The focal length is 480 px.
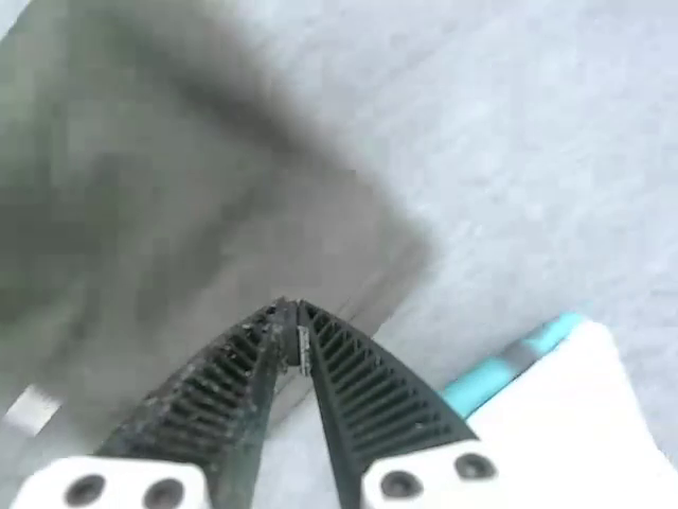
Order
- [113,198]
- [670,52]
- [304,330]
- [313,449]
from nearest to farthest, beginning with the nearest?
[304,330]
[113,198]
[313,449]
[670,52]

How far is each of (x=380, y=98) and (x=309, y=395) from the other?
147 mm

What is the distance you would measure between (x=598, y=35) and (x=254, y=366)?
266 mm

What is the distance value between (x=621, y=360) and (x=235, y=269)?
232mm

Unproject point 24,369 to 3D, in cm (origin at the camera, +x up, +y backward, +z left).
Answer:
(-5.0, -20.0, 12.8)

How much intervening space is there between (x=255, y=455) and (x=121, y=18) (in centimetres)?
18.3

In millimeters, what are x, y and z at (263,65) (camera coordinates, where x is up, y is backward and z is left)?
(82, -216, 31)

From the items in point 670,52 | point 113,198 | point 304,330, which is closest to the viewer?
point 304,330

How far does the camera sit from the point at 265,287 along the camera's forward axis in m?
0.224

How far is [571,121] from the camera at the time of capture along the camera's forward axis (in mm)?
262

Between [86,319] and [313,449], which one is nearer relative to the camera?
[86,319]

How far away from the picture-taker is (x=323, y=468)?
23.8cm

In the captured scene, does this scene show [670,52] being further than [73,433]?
Yes

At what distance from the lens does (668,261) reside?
0.290 metres

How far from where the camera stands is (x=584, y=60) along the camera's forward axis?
0.262 m

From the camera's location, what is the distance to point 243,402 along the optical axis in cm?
9.5

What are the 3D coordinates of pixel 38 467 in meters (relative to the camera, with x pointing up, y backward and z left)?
(-0.093, -0.204, 0.125)

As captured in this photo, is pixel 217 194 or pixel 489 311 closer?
pixel 217 194

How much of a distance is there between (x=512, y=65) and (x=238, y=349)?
21.4cm

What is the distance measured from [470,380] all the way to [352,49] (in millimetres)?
174

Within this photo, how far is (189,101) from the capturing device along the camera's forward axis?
209 mm

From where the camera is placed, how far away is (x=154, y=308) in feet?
0.695

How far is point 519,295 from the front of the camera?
26.3 cm
